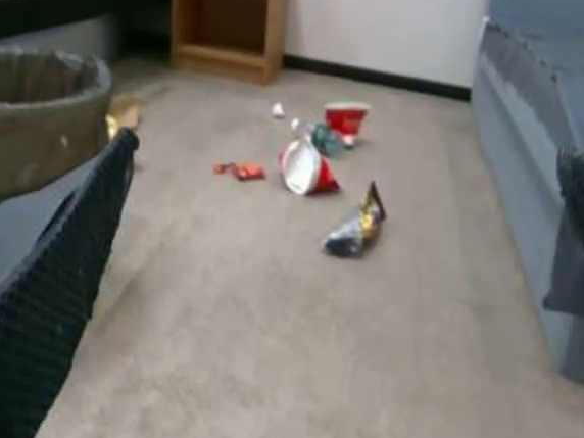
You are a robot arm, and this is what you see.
**Question:** How far into the scene is point (431, 146), counting from the camera?
(A) 150.2 centimeters
(B) 260.1 centimeters
**Answer:** A

**Question:** How far into the scene is point (330, 410), counting from the camera?
(A) 32.1 centimeters
(B) 126.1 centimeters
(C) 63.6 centimeters
(D) 16.2 centimeters
**Answer:** C

**Question:** How far into the scene is point (203, 343), counting from the camera?
(A) 35.0 centimeters
(B) 71.4 centimeters
(C) 145.4 centimeters
(D) 296.1 centimeters
**Answer:** B

**Question:** How far into the scene is point (423, 237), counting from the camera?
(A) 52.6 centimeters
(B) 104.0 centimeters
(C) 13.5 centimeters
(D) 26.6 centimeters
**Answer:** B

**Question:** How far into the scene is point (274, 339), counting from the camera?
(A) 19.2 centimeters
(B) 144.3 centimeters
(C) 37.6 centimeters
(D) 73.7 centimeters
**Answer:** D

